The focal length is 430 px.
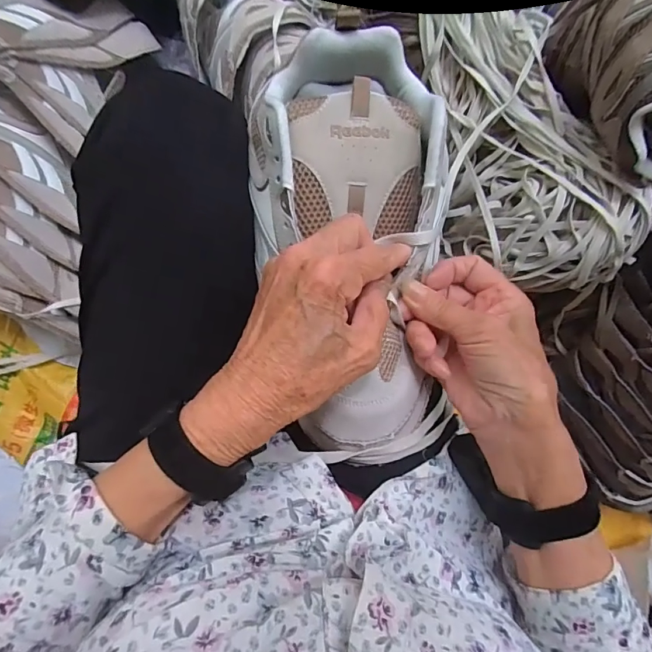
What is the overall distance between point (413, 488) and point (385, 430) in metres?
0.053

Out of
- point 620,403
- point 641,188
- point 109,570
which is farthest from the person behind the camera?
point 620,403

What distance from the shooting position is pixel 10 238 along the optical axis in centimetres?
52.1

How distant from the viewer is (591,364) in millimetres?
641

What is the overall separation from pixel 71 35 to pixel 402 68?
0.483 m

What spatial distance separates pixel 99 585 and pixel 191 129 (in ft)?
0.871

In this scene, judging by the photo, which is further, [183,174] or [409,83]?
[409,83]

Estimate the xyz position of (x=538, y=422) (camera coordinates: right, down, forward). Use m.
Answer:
(0.123, 0.056, 0.249)

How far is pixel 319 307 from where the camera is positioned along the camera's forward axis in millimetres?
223

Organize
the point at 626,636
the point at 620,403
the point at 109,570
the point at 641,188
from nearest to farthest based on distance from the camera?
the point at 109,570 < the point at 626,636 < the point at 641,188 < the point at 620,403

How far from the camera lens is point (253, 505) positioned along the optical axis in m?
0.259

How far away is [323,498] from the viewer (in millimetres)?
271

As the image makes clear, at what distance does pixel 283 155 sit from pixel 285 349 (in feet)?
0.380

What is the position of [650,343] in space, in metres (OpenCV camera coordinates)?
(0.415, 0.022, 0.550)

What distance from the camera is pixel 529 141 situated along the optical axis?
0.486 m

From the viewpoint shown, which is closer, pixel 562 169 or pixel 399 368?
pixel 399 368

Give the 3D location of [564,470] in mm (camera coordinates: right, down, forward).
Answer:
(142, 86, 255)

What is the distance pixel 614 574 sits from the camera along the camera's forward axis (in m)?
0.262

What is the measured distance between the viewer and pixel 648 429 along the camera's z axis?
61.6cm

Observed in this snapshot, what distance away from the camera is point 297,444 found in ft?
1.077

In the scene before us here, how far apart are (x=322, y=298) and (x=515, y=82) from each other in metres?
0.415

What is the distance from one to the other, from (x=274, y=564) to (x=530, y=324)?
0.213 meters

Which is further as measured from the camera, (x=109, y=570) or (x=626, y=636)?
(x=626, y=636)
